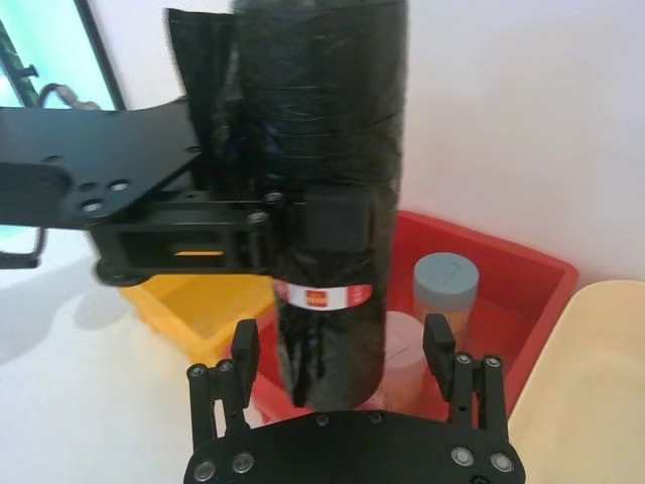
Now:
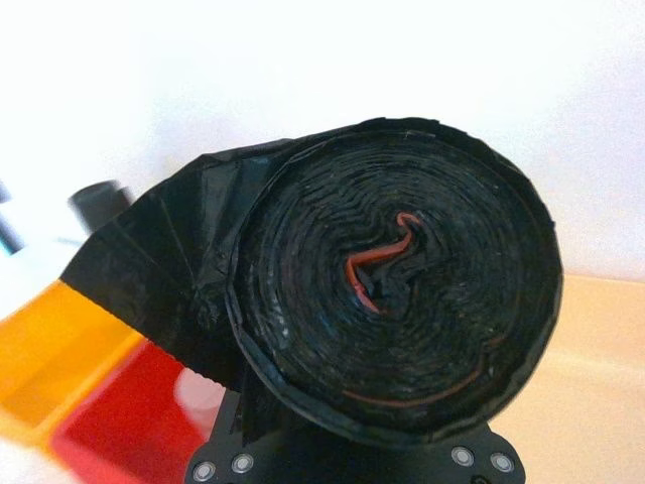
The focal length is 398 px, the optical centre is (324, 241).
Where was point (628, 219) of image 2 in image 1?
out of view
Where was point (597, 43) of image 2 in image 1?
out of view
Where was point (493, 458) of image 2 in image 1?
on the gripper
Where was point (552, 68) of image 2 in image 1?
out of view
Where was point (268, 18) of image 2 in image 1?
out of view
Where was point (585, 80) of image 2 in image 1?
out of view
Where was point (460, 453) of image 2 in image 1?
on the gripper
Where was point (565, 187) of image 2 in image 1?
out of view
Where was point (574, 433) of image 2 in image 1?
out of view
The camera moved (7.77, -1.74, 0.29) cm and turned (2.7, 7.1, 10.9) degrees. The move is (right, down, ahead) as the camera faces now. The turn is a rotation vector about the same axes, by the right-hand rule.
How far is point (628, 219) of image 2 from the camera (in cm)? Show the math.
Match in image 1: out of view, so can't triangulate
Estimated depth ~ 27.3 cm
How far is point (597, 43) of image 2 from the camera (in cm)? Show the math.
Match in image 1: out of view, so can't triangulate
Estimated depth ~ 22.7 cm
